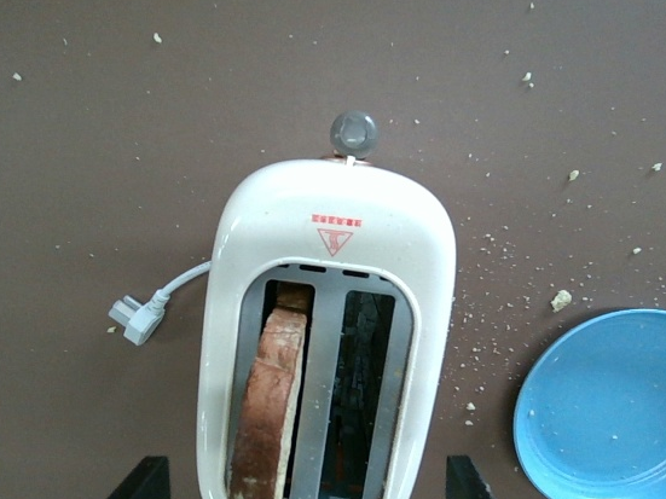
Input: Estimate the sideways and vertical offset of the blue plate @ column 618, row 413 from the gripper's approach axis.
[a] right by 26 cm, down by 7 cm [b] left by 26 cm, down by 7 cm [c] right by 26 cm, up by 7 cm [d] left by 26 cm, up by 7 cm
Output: a
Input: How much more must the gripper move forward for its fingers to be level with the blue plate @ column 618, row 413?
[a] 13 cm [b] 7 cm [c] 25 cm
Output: c
